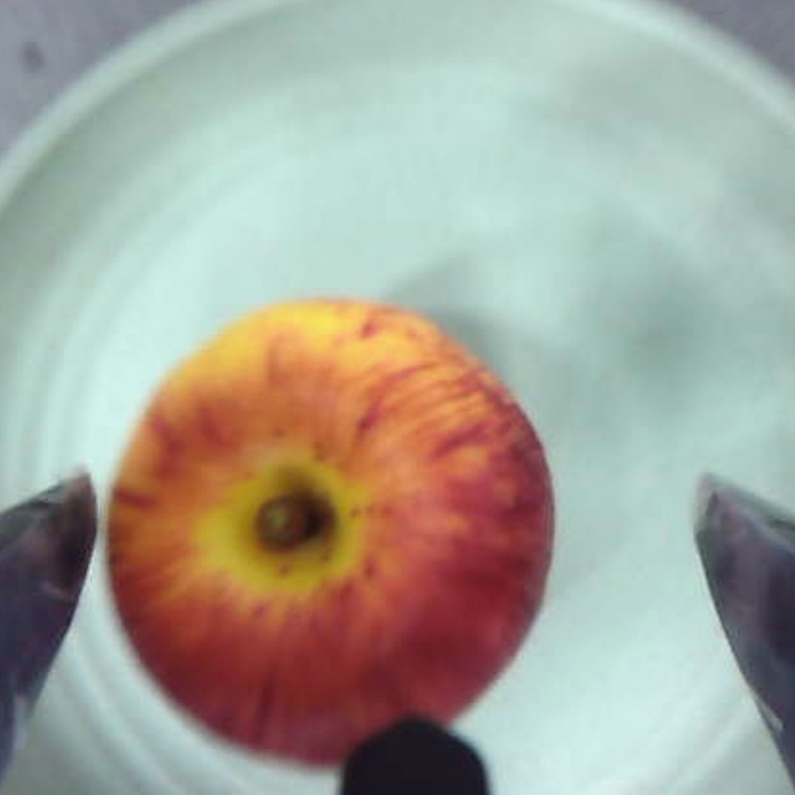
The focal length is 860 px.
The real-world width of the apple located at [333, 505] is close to 6.7 centimeters.
